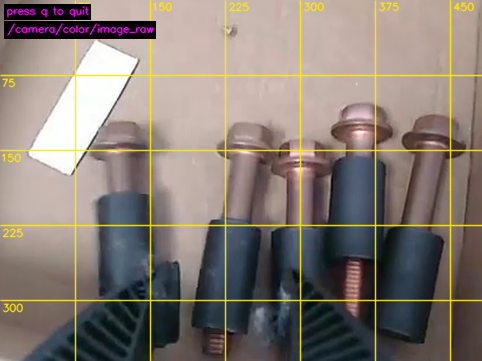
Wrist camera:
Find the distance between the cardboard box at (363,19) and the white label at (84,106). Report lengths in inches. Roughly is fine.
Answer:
approx. 4 inches
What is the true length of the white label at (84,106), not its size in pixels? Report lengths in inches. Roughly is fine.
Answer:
approx. 2 inches
